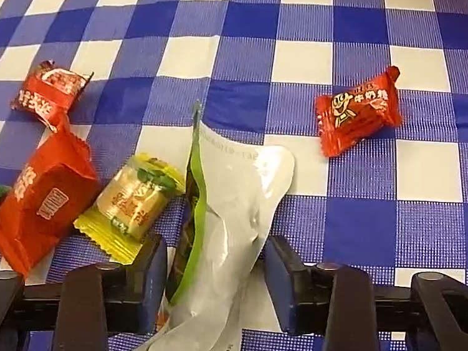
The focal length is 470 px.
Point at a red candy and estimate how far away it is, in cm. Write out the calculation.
Position in the image: (351, 115)
Endpoints: (351, 88), (370, 134)
Size in the image = √((370 − 351)² + (134 − 88)²) = 50 px
Physical size ≈ 2.0 cm
Depth = focal length × physical size ÷ size in the image = 470 × 2.0 ÷ 50 = 18.8 cm
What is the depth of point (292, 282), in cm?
9.7
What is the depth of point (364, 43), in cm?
21.8
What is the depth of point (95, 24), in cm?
26.0
